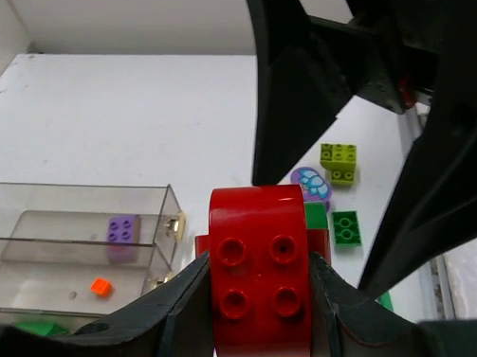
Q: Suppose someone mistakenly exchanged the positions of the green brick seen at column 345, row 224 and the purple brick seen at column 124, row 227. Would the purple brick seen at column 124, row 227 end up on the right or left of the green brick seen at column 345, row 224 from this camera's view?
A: right
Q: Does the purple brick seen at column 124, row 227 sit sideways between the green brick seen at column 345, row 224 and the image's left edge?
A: yes
